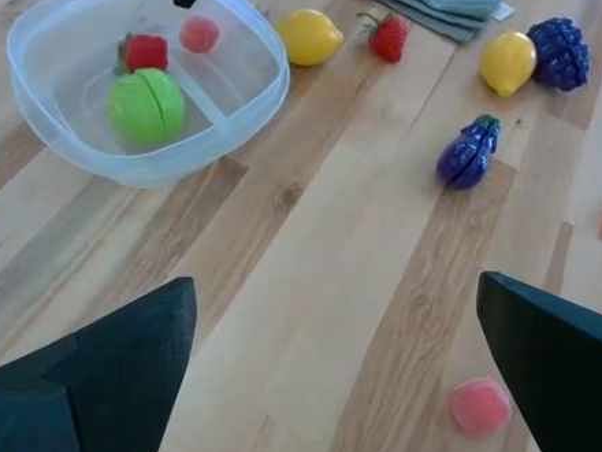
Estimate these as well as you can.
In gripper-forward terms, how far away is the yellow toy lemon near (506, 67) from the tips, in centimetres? 28.9 cm
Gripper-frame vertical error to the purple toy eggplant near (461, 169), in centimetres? Down 2.0 cm
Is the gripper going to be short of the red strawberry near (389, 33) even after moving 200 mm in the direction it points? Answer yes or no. Yes
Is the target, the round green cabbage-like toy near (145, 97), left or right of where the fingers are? Left
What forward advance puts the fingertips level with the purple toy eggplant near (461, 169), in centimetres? 21.1 cm
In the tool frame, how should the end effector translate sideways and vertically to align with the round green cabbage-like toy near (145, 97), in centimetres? Left 10.8 cm, up 3.0 cm
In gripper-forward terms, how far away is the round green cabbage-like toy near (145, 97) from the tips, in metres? 0.200 m
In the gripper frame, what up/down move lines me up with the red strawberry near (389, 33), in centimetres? Up 7.4 cm
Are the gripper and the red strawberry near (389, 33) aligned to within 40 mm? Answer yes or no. No
